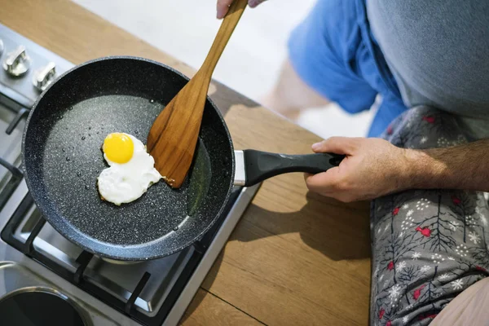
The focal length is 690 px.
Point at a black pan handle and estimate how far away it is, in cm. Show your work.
Position in the image: (279, 165)
Opposite edges: (236, 168), (344, 157)
Size in pixels = √((344 − 236)² + (168 − 157)²) = 109 px
Physical size ≈ 14.2 cm
Distance = focal length × physical size ÷ size in pixels = 690 × 14.2 ÷ 109 = 89.9 cm
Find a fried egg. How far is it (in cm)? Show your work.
Position in the image: (125, 169)
Opposite edges: (124, 202), (127, 134)
Size in pixels = √((127 − 124)² + (202 − 134)²) = 68 px
Physical size ≈ 9.1 cm
Distance = focal length × physical size ÷ size in pixels = 690 × 9.1 ÷ 68 = 92.3 cm
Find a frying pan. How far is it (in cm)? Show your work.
Position in the image: (132, 112)
Opposite edges: (24, 137), (337, 164)
Size in pixels = √((337 − 24)² + (164 − 137)²) = 314 px
Physical size ≈ 42.4 cm
Distance = focal length × physical size ÷ size in pixels = 690 × 42.4 ÷ 314 = 93.2 cm
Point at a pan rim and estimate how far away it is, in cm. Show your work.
Position in the image: (94, 240)
Opposite edges: (55, 80), (171, 254)
Size in pixels = √((171 − 55)² + (254 − 80)²) = 209 px
Physical size ≈ 25.8 cm
Distance = focal length × physical size ÷ size in pixels = 690 × 25.8 ÷ 209 = 85.2 cm
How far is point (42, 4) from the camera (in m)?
1.022
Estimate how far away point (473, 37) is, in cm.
88.7
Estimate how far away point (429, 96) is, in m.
0.990
